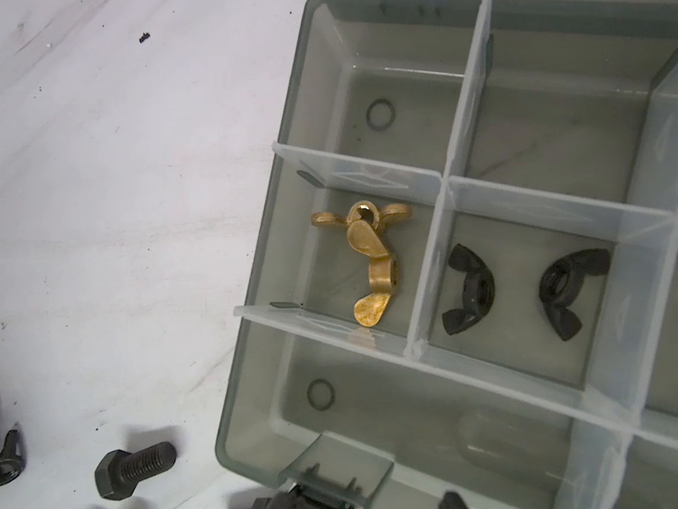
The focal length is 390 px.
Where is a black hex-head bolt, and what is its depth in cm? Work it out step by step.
Pixel: (125, 468)
Edge pixels: (95, 479), (173, 465)
Span in pixels = sqrt((173 - 95)**2 + (479 - 465)**2) = 79 px
Actual span ~ 4.3 cm
Distance = focal length * actual span / span in pixels = 390 * 4.3 / 79 = 21.2 cm
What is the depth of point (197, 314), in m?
0.23
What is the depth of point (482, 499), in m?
0.19
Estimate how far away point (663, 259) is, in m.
0.12
